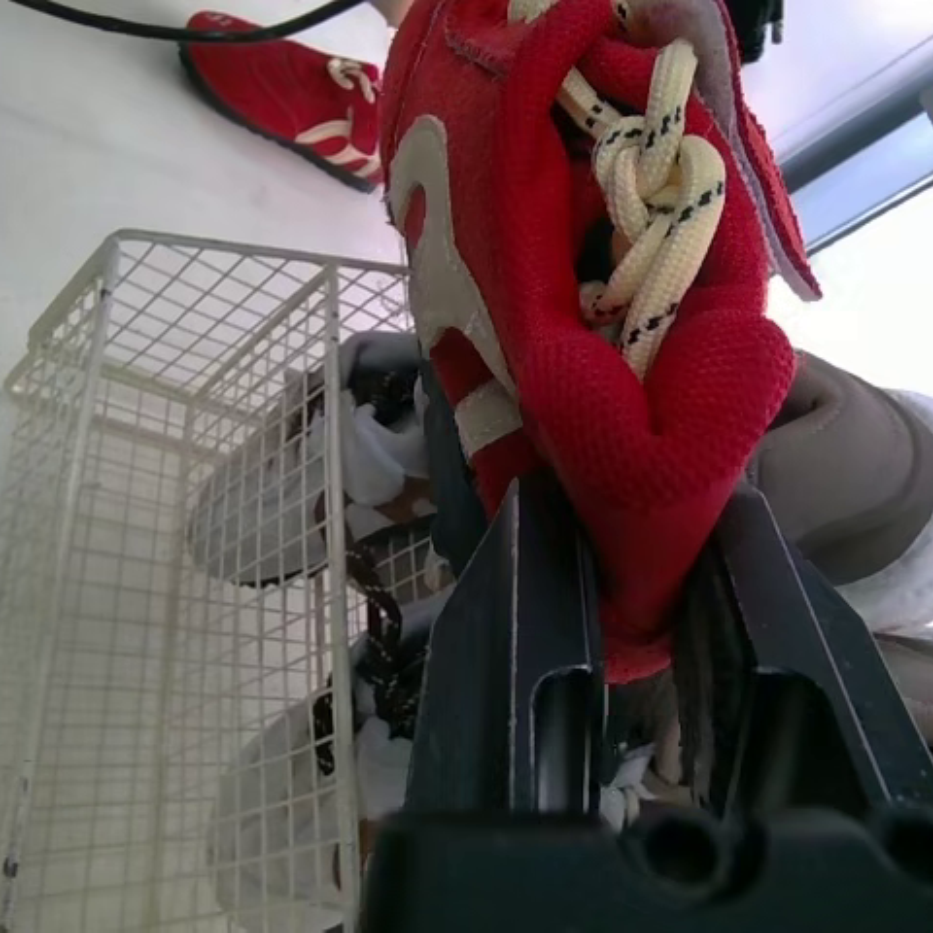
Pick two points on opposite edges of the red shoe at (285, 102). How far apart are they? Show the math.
Actual span ~ 6.3 cm
Endpoints: (267, 136), (314, 50)
Span in the image = sqrt((314 - 267)**2 + (136 - 50)**2) = 98 px
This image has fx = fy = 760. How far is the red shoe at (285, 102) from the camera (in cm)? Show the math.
Distance from the camera = focal length * actual span / span in the image = 760 * 6.3 / 98 = 48.9 cm
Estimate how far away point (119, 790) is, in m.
0.280
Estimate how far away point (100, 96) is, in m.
0.420
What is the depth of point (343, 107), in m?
0.498
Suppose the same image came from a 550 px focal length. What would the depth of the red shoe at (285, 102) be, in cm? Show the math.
Distance from the camera = focal length * actual span / span in the image = 550 * 6.3 / 98 = 35.4 cm
